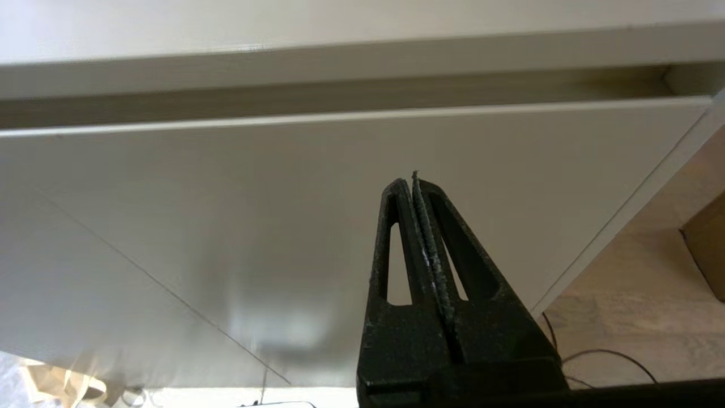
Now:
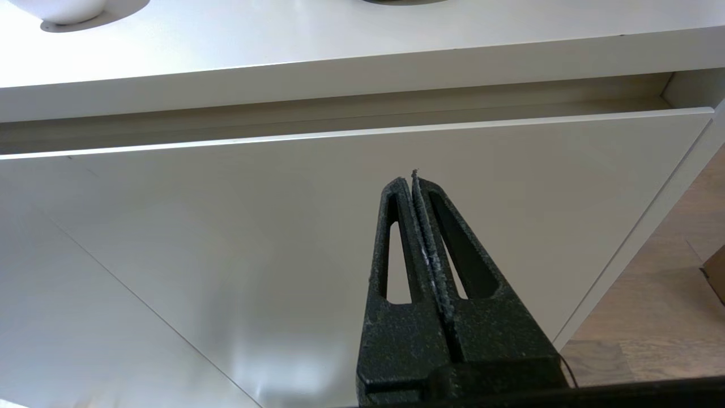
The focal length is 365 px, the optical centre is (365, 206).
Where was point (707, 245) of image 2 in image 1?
[688, 207]
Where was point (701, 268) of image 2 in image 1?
[680, 230]
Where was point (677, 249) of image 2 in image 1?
[660, 210]
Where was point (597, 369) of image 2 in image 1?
[573, 322]
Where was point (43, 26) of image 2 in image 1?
out of view
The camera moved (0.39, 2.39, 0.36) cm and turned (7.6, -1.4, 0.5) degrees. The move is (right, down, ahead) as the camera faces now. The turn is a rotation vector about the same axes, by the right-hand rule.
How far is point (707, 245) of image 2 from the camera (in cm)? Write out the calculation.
Match in image 1: (688, 207)
Lens distortion: small
With the camera's turn undone = (688, 207) rotated by (-7.6, 1.4, -0.5) degrees = (707, 253)
Shift in y = 253 − 245 = 8 px, too small to triangulate
Depth by eye ≈ 118.2 cm
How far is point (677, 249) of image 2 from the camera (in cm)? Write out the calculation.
Match in image 1: (660, 210)
Lens distortion: small
With the camera's turn undone = (660, 210) rotated by (-7.6, 1.4, -0.5) degrees = (678, 257)
Shift in y = 257 − 249 = 8 px, too small to triangulate
Depth by eye ≈ 118.2 cm
